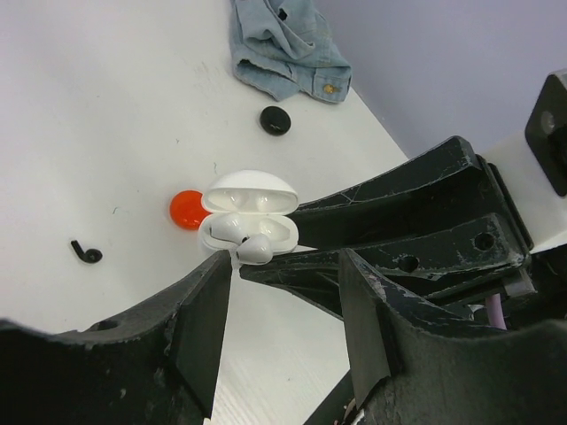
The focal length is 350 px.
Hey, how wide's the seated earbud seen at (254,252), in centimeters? 1.6 centimeters.
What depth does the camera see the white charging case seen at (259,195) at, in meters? 0.164 meters.
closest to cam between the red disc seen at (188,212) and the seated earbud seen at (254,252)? The seated earbud.
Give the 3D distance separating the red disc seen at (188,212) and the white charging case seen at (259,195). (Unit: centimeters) 25.1 centimeters.
